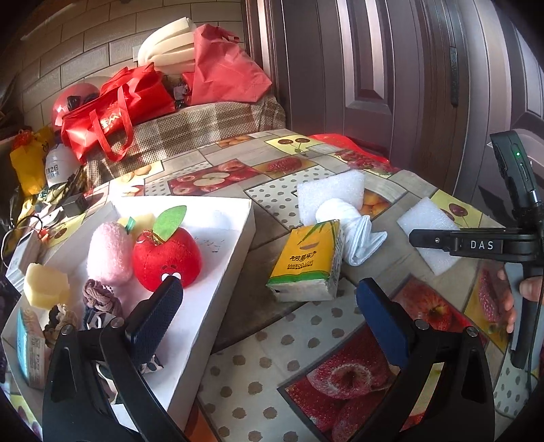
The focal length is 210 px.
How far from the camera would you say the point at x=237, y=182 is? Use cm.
35.9 cm
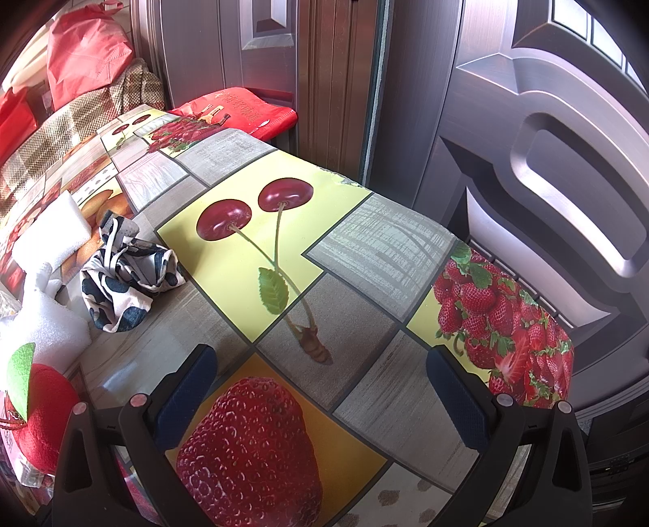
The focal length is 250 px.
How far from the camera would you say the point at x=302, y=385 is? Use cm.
9.9 cm
